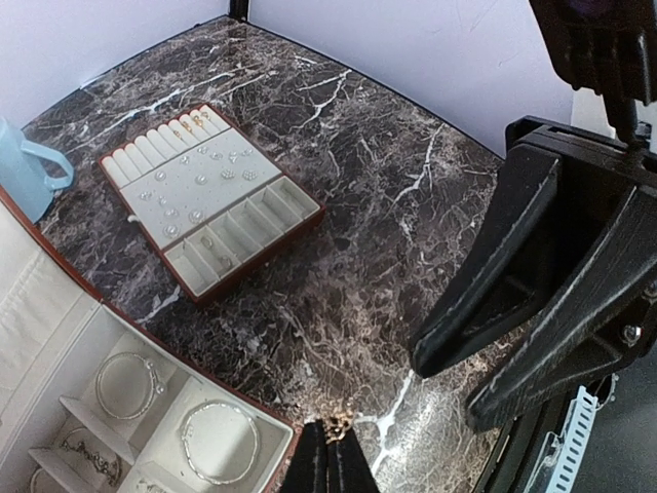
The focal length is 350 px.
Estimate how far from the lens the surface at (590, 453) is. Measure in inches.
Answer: 10.6 inches.
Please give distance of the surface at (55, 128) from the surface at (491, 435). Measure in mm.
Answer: Roughly 636 millimetres.
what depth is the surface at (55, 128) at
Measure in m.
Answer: The camera is 0.372 metres from the surface at (55, 128).
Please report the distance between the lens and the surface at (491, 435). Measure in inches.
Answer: Roughly 10.9 inches from the viewpoint.
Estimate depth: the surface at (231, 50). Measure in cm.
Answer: Estimated at 50.7 centimetres.
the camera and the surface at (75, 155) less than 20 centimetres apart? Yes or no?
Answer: no
